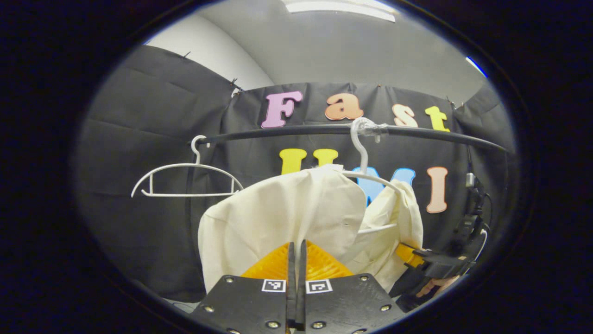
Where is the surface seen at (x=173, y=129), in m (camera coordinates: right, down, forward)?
(-0.811, -0.299, 0.695)

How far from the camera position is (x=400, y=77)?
58.61 inches

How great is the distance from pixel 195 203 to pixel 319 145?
0.921m

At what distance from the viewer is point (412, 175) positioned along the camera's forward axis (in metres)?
0.633

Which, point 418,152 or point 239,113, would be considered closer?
point 418,152

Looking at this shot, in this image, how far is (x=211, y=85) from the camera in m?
0.933

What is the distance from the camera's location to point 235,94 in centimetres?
116.8

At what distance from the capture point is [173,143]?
70.3cm

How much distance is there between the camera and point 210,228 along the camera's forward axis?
128 millimetres

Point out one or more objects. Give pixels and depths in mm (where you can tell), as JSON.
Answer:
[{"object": "black rail", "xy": [296, 131], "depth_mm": 264}, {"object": "empty white hanger", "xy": [186, 179]}, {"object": "cream garment", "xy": [282, 213], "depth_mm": 148}]

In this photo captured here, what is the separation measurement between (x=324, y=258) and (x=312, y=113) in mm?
973

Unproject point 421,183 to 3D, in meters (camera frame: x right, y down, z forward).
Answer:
(0.711, 0.090, 0.607)

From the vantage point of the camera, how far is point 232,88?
116.2cm

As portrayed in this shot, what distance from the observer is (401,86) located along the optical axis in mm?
1684

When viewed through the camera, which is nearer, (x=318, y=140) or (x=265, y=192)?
(x=265, y=192)

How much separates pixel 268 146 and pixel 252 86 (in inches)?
62.57

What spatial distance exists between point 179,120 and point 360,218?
3.730 ft

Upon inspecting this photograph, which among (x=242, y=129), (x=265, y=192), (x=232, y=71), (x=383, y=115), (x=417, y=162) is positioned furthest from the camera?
(x=232, y=71)
